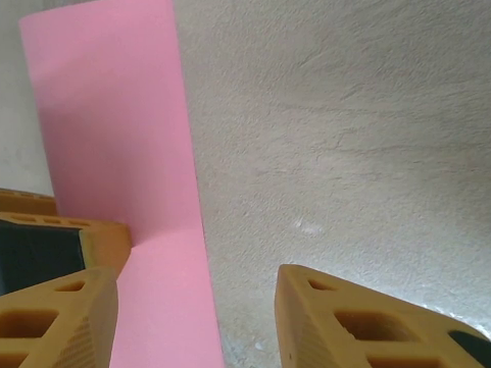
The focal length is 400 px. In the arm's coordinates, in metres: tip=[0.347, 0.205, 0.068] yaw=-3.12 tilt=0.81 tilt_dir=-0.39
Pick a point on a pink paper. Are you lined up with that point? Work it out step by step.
Pink paper: pixel (148, 195)
Spot straight below the gripper: (316, 219)
Gap right in the picture ≈ -0.089 m
Gap up in the picture ≈ -0.012 m (measured in the arm's xy plane; from this camera angle, the point appears above the landing spot)
Picture right, in the arm's axes = (cos(yaw), sin(yaw)) = (cos(-3.12), sin(-3.12)) = (-1.000, -0.022)
Picture up, in the arm's axes = (-sin(yaw), cos(yaw)) = (0.022, -1.000)
Move = gap right * picture right + gap up * picture up = -0.089 * (-1.000, -0.022) + (-0.012) * (0.022, -1.000) = (0.089, 0.014) m
Goal = tip + move = (0.347, 0.205) + (0.089, 0.014) = (0.436, 0.219) m
Length of the move = sqrt(0.089^2 + 0.014^2) = 0.090 m
Lined up (within 0.02 m)? 0.090 >= 0.02, so no
